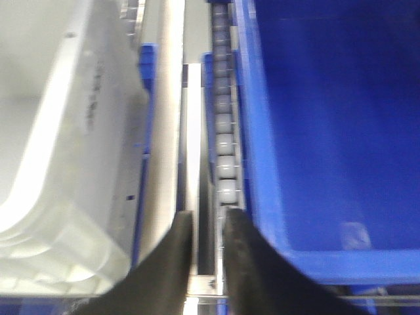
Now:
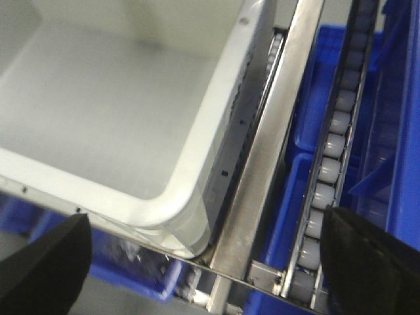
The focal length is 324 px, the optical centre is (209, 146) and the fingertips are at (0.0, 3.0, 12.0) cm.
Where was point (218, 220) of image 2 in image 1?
[134, 244]
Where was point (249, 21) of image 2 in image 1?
[76, 35]
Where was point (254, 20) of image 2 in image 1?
[80, 31]
